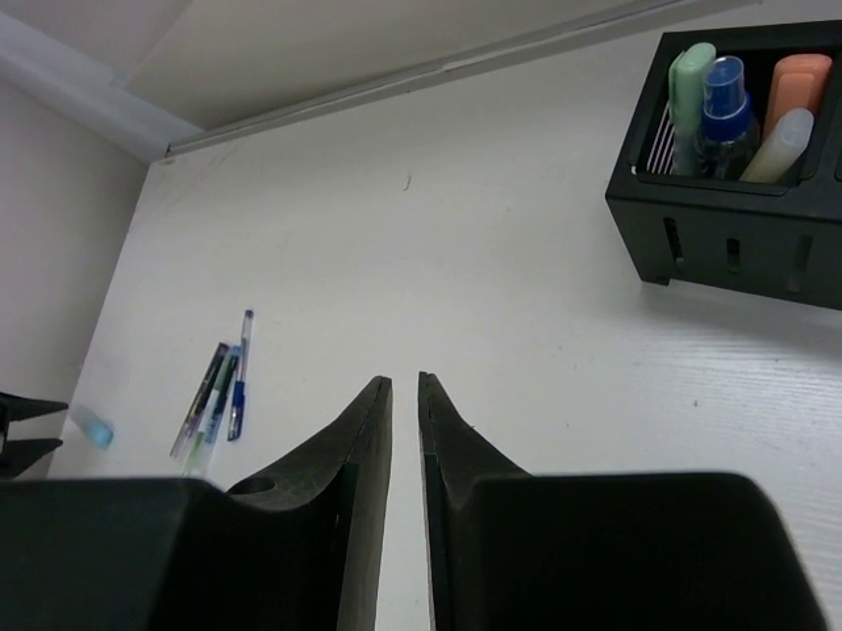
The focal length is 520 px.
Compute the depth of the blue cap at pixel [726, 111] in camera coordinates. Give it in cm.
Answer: about 25.5 centimetres
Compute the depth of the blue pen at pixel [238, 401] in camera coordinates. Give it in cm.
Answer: about 56.2 centimetres
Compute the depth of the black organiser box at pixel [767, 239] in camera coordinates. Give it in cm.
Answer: about 25.7 centimetres
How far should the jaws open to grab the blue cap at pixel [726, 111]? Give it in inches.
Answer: about 0.9 inches
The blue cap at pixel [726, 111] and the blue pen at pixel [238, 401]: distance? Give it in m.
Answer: about 0.504 metres
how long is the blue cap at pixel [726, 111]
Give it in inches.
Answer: about 1.7 inches
